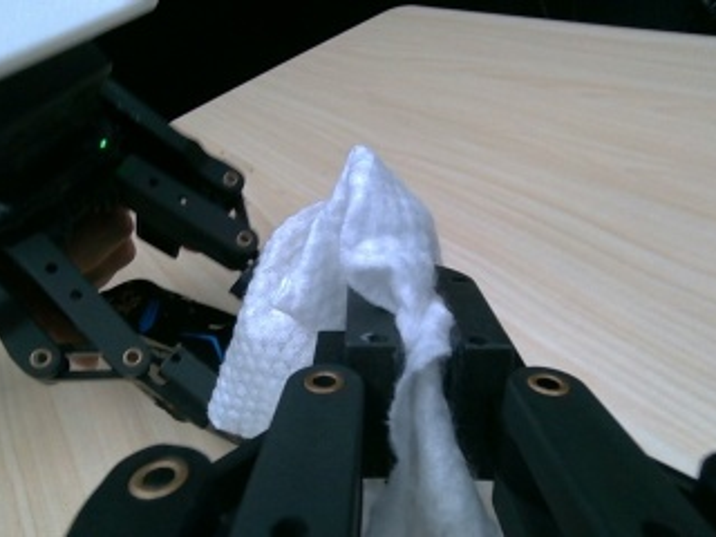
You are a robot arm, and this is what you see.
- camera distance: the point at <68, 486> less than the white wipe at <354, 278>? Reply YES or NO.
- NO.
